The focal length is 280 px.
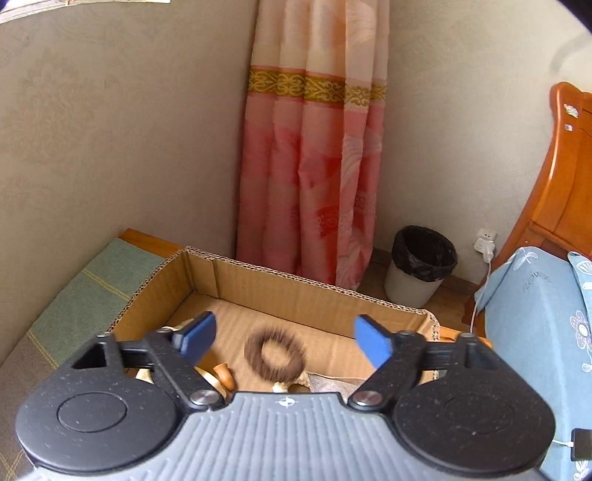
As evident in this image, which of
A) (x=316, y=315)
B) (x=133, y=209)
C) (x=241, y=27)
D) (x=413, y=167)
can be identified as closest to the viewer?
(x=316, y=315)

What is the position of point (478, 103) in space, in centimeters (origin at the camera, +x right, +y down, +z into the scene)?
(65.4, -51.5, 66.6)

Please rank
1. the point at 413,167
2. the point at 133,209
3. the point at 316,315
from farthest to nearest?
the point at 413,167
the point at 133,209
the point at 316,315

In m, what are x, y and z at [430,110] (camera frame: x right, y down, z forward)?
(0.488, -0.493, 0.759)

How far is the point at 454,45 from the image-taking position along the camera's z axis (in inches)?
22.89

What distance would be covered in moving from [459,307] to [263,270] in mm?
1088

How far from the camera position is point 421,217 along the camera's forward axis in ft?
3.281

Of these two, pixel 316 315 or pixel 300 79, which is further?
pixel 300 79

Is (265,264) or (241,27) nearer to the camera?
(241,27)

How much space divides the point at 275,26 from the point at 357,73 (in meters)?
0.216

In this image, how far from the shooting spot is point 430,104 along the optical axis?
74.7cm

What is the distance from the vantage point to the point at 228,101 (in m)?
0.540

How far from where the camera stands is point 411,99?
0.763 m

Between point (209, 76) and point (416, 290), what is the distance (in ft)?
3.021

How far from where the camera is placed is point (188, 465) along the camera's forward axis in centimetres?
3.4

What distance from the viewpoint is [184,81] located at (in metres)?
0.393

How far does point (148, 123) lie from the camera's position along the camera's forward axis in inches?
14.33

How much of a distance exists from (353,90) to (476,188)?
66.4cm

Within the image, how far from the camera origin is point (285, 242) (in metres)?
0.755

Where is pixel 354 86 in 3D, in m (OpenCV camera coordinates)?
(0.147, -0.372, 0.516)

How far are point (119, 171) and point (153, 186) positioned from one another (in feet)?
0.285

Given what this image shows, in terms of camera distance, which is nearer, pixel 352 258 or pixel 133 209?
pixel 133 209

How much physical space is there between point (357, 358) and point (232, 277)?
0.481 ft
